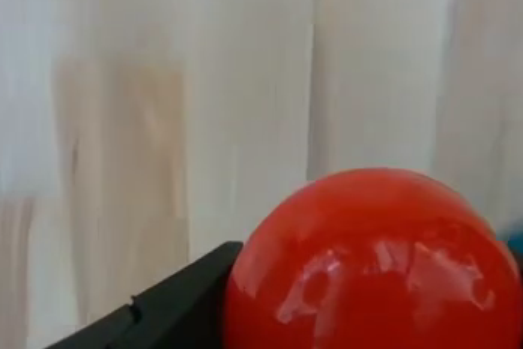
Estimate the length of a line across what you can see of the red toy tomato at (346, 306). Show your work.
Real size ≈ 4.9 cm
Edges: (226, 306), (522, 306)
Apparent size = 522 − 226 = 296 px
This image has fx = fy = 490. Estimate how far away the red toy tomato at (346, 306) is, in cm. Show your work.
Depth = focal length × real size / apparent size = 490 × 4.9 / 296 = 8.1 cm
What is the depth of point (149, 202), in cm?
20.6
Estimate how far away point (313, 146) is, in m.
0.21
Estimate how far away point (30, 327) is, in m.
0.22
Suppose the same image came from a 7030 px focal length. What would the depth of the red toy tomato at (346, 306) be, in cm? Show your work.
Depth = focal length × real size / apparent size = 7030 × 4.9 / 296 = 116.4 cm
